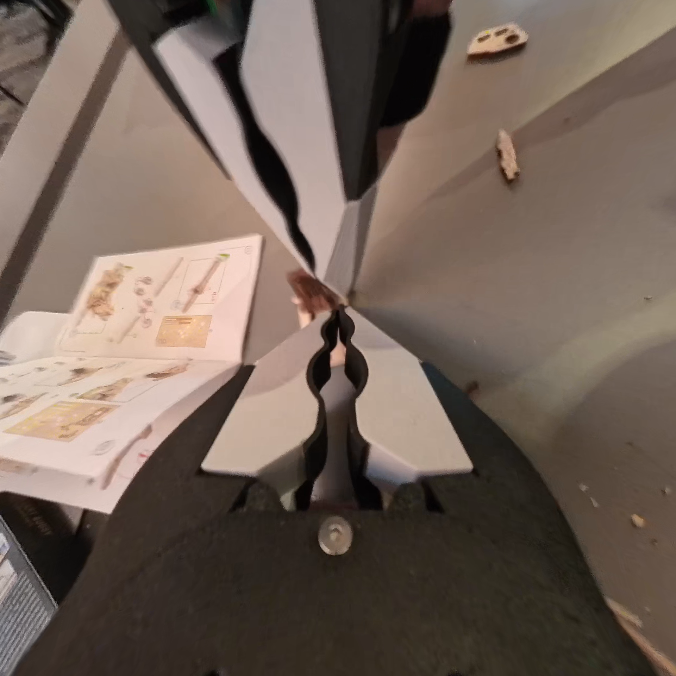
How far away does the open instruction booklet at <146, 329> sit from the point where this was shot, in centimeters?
Roughly 20.2 cm
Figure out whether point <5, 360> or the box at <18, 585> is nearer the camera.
The box at <18, 585>
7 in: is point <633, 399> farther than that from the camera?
No
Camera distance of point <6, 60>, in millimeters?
Roughly 2706 mm
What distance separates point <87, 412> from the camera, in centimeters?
Roughly 12.9 cm
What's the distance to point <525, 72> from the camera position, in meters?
Roughly 0.169 m
